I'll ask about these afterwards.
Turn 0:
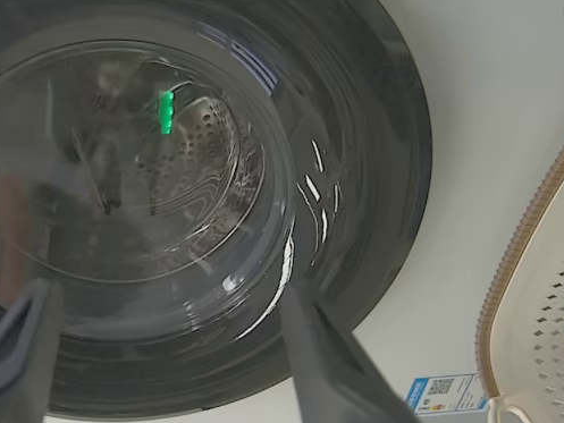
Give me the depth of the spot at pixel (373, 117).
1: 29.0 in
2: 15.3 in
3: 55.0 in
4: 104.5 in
2
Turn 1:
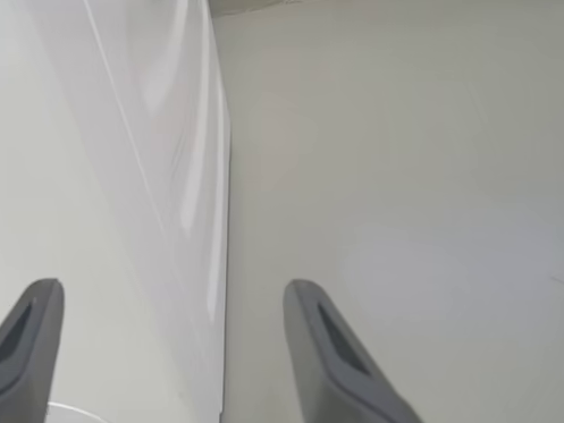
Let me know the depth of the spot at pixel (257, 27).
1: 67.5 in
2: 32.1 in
2
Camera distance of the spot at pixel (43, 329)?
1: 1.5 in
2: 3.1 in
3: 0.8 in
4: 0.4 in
2
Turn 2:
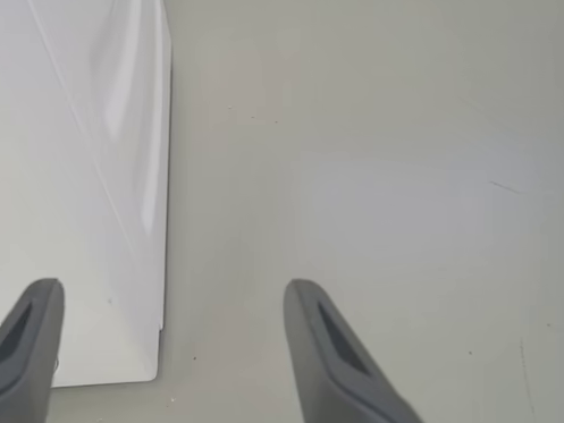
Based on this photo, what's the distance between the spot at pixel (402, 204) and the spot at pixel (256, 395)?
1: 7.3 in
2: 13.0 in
1
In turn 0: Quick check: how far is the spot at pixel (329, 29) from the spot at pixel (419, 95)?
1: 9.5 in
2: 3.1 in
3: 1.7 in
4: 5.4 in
2
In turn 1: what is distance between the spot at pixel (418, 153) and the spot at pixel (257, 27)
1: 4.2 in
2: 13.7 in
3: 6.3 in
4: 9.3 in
2
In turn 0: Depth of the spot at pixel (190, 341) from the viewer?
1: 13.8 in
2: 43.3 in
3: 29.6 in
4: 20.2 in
4
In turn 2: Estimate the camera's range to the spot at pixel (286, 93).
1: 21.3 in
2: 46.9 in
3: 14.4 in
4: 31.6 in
1
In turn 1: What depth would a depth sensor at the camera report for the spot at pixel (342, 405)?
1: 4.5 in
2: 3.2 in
2
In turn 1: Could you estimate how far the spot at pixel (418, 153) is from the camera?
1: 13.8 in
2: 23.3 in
2
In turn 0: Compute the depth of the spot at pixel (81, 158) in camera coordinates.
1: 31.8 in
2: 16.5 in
2
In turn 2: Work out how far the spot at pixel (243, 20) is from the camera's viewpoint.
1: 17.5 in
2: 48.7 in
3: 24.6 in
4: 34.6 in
3
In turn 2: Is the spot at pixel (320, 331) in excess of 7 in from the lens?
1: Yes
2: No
2
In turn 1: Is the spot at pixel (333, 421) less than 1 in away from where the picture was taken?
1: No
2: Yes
1
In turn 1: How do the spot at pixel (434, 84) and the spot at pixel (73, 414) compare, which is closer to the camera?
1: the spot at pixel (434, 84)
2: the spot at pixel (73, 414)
2
